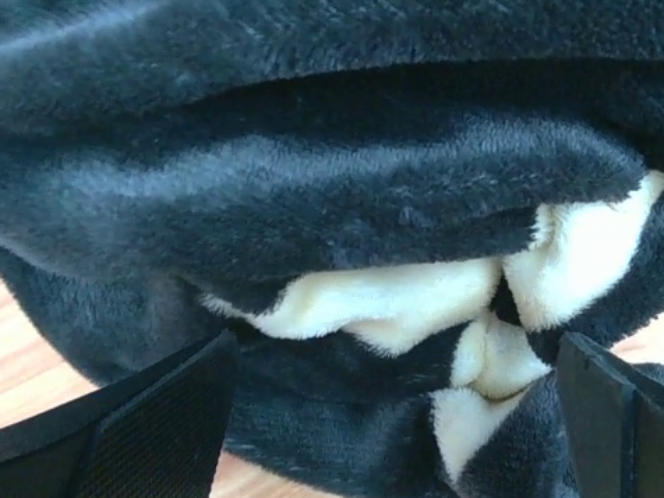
* **3D dist the spot at pixel (497, 371) to the spot at pixel (313, 136) (centimetres):** 9
* **depth separation the spot at pixel (643, 444) to the spot at pixel (553, 180) (centimetres):** 4
* **farther object (the spot at pixel (175, 292) | the spot at pixel (313, 136)):** spot at pixel (175, 292)
* **less depth (the spot at pixel (497, 371) vs the spot at pixel (391, 11)):** spot at pixel (391, 11)
* **measured depth of the spot at pixel (233, 377) (centimetres):** 15
